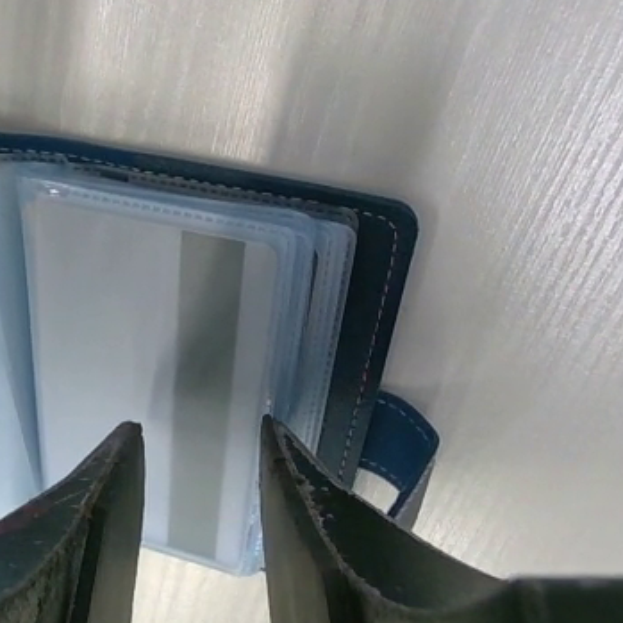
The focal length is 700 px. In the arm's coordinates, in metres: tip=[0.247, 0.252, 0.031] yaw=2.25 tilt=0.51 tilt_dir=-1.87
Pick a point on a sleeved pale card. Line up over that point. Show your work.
Sleeved pale card: pixel (113, 352)
Spot straight below the gripper: (218, 406)
Offset right in the image ≈ -0.025 m
Offset up in the image ≈ 0.011 m
Image right, in the arm's axes = (cos(yaw), sin(yaw)) = (cos(2.25), sin(2.25)) = (-0.628, 0.778)
Image up, in the arm's axes = (-sin(yaw), cos(yaw)) = (-0.778, -0.628)
Move = offset right * image right + offset up * image up = -0.025 * (-0.628, 0.778) + 0.011 * (-0.778, -0.628) = (0.007, -0.026) m
Goal = tip + move = (0.247, 0.252) + (0.007, -0.026) = (0.254, 0.226) m
Length of the move = sqrt(0.007^2 + (-0.026)^2) = 0.027 m
Lined up before moving (within 0.02 m)? 0.027 >= 0.02, so no
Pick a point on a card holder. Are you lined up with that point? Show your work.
Card holder: pixel (372, 299)
Spot straight below the gripper: (218, 406)
Offset right in the image ≈ 0.031 m
Offset up in the image ≈ 0.029 m
Image right, in the arm's axes = (cos(yaw), sin(yaw)) = (cos(2.25), sin(2.25)) = (-0.628, 0.778)
Image up, in the arm's axes = (-sin(yaw), cos(yaw)) = (-0.778, -0.628)
Move = offset right * image right + offset up * image up = 0.031 * (-0.628, 0.778) + 0.029 * (-0.778, -0.628) = (-0.042, 0.006) m
Goal = tip + move = (0.247, 0.252) + (-0.042, 0.006) = (0.205, 0.258) m
Length of the move = sqrt((-0.042)^2 + 0.006^2) = 0.042 m
Lined up (within 0.02 m)? 0.042 >= 0.02, so no
